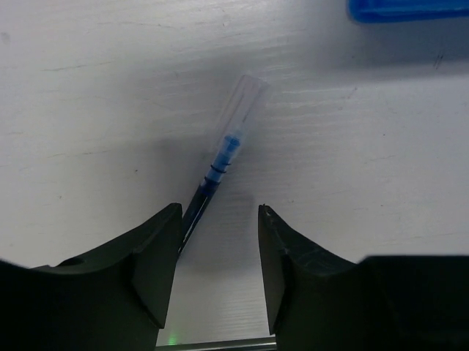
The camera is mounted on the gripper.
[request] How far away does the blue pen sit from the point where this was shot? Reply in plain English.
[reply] The depth at the blue pen is 5.5 inches.
